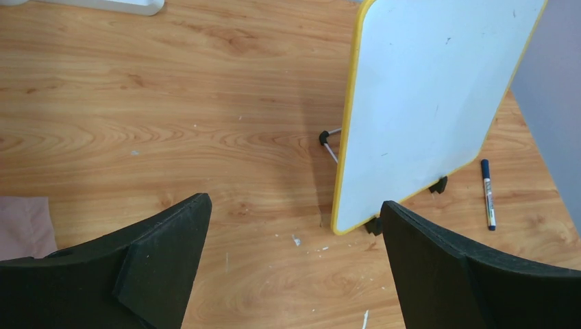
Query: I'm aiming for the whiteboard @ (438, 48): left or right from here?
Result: right
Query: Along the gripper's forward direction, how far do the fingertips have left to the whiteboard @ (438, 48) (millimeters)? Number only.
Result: 215
